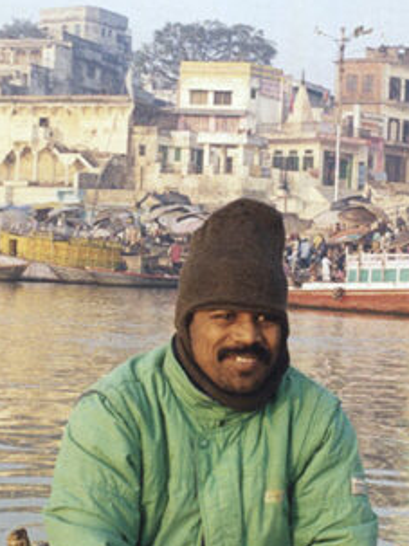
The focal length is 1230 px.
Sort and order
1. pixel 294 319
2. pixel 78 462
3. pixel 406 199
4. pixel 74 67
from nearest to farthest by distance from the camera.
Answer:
pixel 78 462
pixel 294 319
pixel 406 199
pixel 74 67

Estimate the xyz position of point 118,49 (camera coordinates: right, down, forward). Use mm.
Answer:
(-5000, -12930, 72585)

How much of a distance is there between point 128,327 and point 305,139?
2752 cm

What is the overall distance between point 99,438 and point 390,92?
174 feet

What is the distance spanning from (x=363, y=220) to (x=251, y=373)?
3916 centimetres

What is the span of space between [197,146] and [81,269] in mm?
13611

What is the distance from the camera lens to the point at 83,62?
209 feet

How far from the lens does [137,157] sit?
53.7 m

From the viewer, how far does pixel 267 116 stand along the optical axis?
55.9 meters

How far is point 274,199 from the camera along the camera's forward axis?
163 ft

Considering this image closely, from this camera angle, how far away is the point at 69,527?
2711mm

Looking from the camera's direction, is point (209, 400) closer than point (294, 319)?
Yes

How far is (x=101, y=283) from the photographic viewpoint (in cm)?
4140

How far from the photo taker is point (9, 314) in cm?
2658

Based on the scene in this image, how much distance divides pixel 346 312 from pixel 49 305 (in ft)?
27.6

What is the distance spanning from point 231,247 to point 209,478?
535mm

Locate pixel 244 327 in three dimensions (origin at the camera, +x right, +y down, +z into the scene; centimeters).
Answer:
(9, 12, 280)

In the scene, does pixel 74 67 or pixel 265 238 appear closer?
pixel 265 238

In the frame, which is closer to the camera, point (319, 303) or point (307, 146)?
point (319, 303)

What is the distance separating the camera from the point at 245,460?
2856 mm

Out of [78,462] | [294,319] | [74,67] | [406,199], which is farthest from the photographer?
[74,67]

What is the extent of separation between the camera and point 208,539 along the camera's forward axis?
2.83 meters

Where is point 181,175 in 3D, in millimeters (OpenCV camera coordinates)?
(-976, -4071, 52107)
